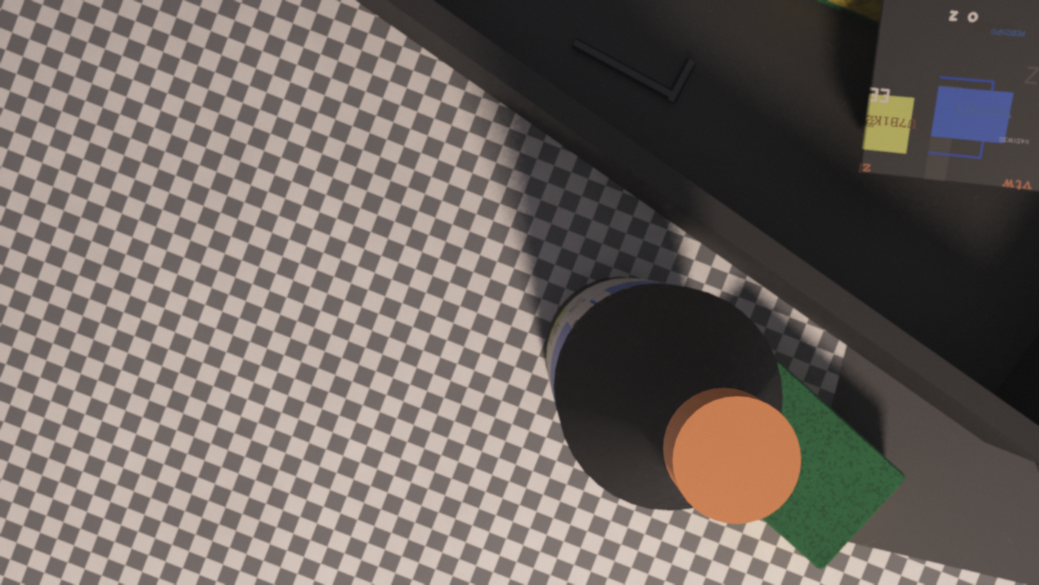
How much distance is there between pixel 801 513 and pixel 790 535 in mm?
12

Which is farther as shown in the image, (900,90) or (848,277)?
(848,277)

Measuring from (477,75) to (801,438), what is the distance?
0.753 feet

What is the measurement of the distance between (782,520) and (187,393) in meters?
0.300

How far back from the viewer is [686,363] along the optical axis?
1.072ft

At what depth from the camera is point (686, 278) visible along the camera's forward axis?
0.562m

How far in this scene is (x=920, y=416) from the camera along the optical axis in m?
0.563

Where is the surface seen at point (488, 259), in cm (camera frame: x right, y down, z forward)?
(-1.5, -1.7, 56.1)

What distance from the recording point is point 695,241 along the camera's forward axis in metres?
0.561

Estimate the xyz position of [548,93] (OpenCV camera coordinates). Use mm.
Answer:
(13, -86, 483)

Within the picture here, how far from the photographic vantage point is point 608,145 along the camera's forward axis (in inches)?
19.06

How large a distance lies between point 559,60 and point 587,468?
0.823 feet

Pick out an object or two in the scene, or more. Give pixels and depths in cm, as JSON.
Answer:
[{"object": "bottle", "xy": [672, 399], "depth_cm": 29.4}]

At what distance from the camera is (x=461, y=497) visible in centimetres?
56.5

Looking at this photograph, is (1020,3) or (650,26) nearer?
(1020,3)

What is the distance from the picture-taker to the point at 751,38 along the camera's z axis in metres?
0.554

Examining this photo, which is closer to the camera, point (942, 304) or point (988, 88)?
point (988, 88)

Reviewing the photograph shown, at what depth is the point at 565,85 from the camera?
55.5cm
